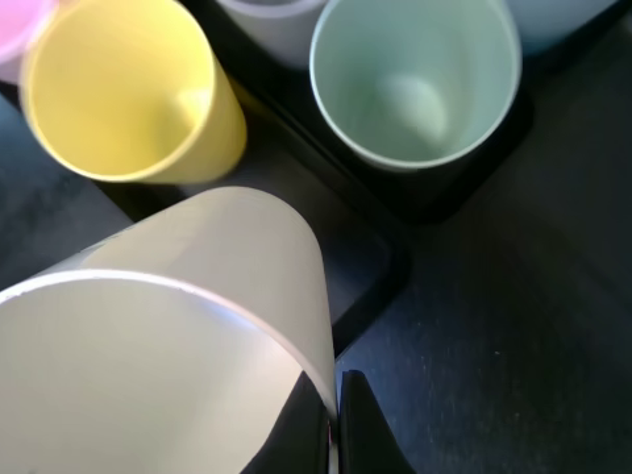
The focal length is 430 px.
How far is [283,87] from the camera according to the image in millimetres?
235

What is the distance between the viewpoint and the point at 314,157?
0.235 meters

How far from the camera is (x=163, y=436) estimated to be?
0.345ft

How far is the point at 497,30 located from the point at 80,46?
15.8 centimetres

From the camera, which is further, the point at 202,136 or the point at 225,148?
the point at 225,148

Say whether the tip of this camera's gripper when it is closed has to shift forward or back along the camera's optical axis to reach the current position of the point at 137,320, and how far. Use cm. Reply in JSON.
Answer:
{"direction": "forward", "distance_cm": 2.1}

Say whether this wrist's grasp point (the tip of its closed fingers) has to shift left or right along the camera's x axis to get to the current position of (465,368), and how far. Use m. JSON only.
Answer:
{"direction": "right", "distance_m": 0.077}

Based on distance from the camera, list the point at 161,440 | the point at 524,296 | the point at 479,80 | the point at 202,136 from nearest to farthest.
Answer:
the point at 161,440 → the point at 202,136 → the point at 479,80 → the point at 524,296

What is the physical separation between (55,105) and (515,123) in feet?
0.695

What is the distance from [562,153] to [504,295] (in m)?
0.080

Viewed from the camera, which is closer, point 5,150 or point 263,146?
point 263,146

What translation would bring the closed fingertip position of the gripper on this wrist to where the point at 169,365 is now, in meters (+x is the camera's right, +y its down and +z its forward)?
(-0.044, -0.001, 0.021)

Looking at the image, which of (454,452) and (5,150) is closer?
(454,452)

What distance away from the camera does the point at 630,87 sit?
8.50 inches

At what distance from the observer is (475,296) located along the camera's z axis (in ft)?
0.745

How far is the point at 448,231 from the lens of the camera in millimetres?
228

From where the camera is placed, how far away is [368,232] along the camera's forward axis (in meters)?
0.232

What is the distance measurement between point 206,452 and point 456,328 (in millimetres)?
160

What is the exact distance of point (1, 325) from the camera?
0.264ft

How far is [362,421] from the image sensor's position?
0.073m

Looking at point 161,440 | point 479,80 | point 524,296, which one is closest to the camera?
point 161,440

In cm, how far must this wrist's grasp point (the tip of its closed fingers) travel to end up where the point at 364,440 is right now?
2.9

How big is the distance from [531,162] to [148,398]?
0.685 feet

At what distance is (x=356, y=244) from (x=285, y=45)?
4.11 inches

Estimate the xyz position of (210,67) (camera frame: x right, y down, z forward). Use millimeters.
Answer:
(-36, -58, 150)

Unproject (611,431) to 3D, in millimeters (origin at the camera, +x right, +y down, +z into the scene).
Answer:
(157, 103, 221)

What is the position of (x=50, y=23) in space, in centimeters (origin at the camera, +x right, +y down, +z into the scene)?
(-9.8, -7.9, 16.2)
